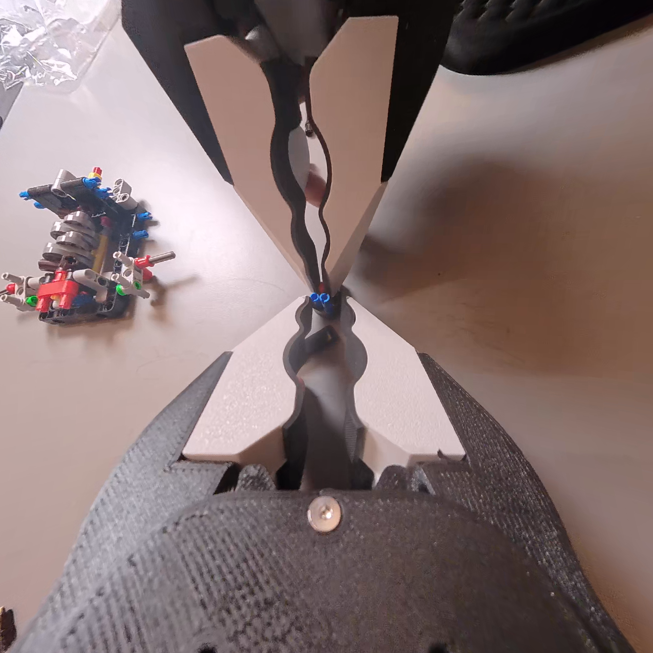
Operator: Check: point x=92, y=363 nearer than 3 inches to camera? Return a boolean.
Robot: False
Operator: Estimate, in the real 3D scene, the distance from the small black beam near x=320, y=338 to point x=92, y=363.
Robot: About 5.9 inches.
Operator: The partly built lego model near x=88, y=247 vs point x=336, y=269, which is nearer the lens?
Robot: Point x=336, y=269.
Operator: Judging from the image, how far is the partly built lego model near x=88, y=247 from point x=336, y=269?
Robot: About 6.6 inches.
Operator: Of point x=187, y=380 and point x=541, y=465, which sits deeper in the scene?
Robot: Point x=187, y=380.
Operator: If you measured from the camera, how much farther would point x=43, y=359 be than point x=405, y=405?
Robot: About 4.1 inches.
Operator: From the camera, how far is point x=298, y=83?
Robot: About 4.5 inches.
